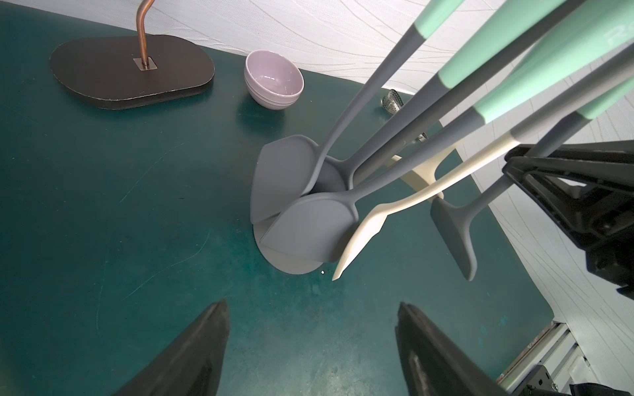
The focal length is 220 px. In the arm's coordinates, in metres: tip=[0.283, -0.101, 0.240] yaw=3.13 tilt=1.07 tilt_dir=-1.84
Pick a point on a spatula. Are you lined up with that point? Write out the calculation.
Spatula: pixel (311, 230)
Where the gripper would land if lowered straight down: (234, 328)
Gap right in the image ≈ 0.040 m
Gap up in the image ≈ 0.075 m
Image right, in the arm's axes = (cos(yaw), sin(yaw)) = (cos(3.13), sin(3.13)) = (-1.000, 0.012)
Image up, in the arm's axes = (-sin(yaw), cos(yaw)) = (-0.012, -1.000)
Move = gap right * image right + gap up * image up = 0.040 * (-1.000, 0.012) + 0.075 * (-0.012, -1.000) = (-0.041, -0.075) m
New position = tip + move = (0.283, -0.101) + (-0.041, -0.075) = (0.242, -0.176) m
Distance to move = sqrt((-0.041)^2 + (-0.075)^2) = 0.085 m
Lined up (within 0.02 m)? 0.085 >= 0.02, so no
